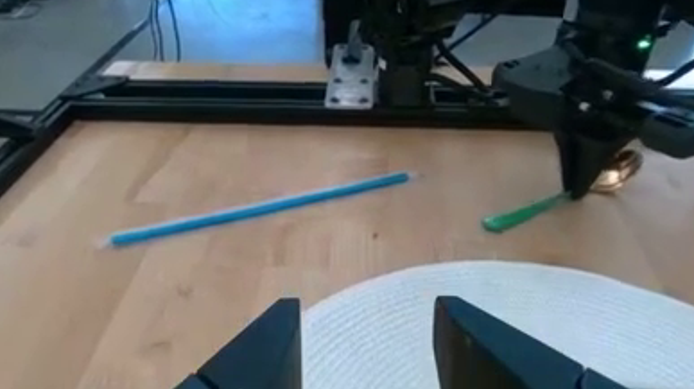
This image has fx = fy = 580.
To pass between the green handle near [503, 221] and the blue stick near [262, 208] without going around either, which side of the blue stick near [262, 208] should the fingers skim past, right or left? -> right
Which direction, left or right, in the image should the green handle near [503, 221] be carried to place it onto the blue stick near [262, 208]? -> left
